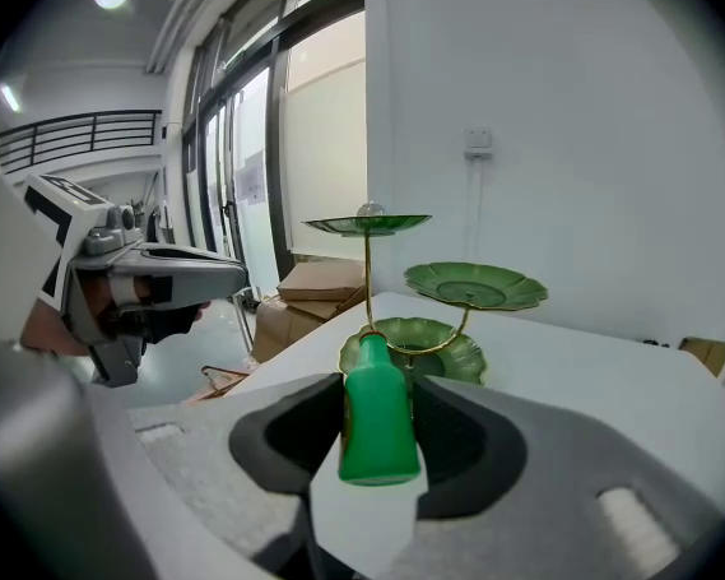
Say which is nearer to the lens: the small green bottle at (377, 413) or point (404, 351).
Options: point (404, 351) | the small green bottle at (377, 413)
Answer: the small green bottle at (377, 413)
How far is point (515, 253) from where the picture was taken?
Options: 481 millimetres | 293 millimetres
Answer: 481 millimetres
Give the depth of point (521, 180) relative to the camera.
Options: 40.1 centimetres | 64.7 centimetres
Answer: 40.1 centimetres
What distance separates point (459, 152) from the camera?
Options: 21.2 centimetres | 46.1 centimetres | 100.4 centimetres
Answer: 46.1 centimetres
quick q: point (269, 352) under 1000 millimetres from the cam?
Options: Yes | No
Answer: Yes
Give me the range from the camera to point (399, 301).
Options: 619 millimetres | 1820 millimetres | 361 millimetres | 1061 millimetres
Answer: 619 millimetres
